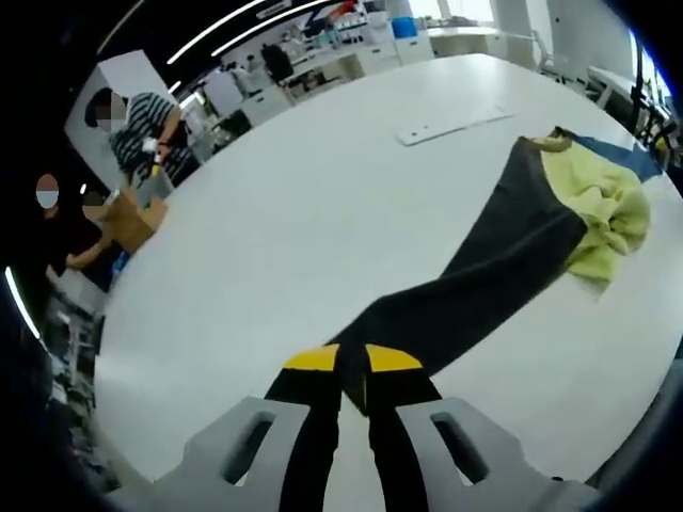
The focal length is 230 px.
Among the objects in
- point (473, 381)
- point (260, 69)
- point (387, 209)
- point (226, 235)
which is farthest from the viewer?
point (260, 69)

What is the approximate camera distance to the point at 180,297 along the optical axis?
35.1cm

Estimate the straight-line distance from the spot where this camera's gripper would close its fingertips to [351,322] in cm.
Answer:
9.8

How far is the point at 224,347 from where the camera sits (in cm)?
25.7

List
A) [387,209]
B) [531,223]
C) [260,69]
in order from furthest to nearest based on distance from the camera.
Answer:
1. [260,69]
2. [387,209]
3. [531,223]

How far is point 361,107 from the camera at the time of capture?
1.646 ft

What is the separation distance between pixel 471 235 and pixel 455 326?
10.4 centimetres

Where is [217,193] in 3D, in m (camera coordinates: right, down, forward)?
(-0.355, -0.153, 0.514)

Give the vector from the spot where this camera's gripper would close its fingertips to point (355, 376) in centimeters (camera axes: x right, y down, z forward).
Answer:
(0.8, 6.6, 6.4)

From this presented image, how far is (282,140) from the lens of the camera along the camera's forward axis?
545 millimetres

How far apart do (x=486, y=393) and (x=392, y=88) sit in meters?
0.721

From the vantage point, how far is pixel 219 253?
1.209ft

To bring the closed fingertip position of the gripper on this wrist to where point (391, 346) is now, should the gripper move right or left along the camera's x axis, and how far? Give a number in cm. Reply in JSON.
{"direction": "right", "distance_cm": 4.0}

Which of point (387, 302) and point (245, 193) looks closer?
point (387, 302)

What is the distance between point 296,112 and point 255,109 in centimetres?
158.2

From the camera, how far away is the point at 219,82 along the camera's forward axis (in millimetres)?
1396

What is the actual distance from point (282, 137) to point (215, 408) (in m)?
0.638

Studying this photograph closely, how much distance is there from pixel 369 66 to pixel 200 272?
2216 mm

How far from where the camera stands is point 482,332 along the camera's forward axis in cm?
16.9

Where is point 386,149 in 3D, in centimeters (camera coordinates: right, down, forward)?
(6.3, -17.4, 35.9)

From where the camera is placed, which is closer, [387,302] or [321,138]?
[387,302]

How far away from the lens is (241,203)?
0.427 meters

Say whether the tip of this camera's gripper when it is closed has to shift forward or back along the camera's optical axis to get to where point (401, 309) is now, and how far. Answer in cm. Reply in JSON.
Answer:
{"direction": "forward", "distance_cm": 8.1}

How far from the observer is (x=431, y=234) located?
0.245 m

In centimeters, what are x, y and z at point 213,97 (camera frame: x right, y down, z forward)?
(-130.7, -147.1, 149.2)

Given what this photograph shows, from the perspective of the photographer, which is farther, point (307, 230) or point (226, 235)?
point (226, 235)

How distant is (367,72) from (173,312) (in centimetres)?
230.3
